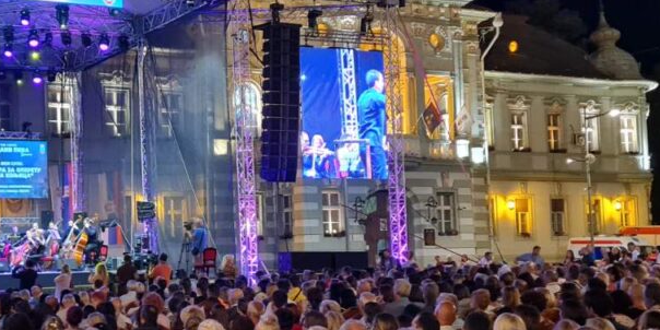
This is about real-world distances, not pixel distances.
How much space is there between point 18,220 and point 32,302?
48.6 feet

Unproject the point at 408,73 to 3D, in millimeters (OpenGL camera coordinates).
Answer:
(2631, 3133, -33948)

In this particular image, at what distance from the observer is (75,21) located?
71.6ft

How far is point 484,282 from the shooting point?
12116 millimetres

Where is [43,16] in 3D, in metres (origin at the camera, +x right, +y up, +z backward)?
(-6.44, 3.35, -21.16)

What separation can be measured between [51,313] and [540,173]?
31.6 meters

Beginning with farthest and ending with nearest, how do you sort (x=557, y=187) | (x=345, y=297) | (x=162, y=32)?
1. (x=557, y=187)
2. (x=162, y=32)
3. (x=345, y=297)

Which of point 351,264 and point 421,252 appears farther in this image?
point 421,252

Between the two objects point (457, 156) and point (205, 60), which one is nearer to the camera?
point (205, 60)

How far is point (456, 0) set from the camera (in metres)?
35.0

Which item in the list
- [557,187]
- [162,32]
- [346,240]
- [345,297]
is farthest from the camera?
[557,187]

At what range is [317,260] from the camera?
24528mm

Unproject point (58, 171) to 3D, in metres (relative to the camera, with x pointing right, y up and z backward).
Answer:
(-7.89, -0.17, -27.33)

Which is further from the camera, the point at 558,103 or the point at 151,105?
the point at 558,103

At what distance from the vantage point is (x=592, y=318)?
23.9 feet

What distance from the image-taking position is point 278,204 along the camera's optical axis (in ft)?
97.4

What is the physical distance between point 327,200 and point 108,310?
2112cm

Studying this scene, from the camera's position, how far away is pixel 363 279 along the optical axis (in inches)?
526

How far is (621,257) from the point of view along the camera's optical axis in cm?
2064

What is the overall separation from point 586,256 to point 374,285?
23.0 ft

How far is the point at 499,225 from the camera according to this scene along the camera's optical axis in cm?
3858

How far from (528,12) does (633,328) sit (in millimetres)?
46206

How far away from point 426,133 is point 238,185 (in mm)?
15058
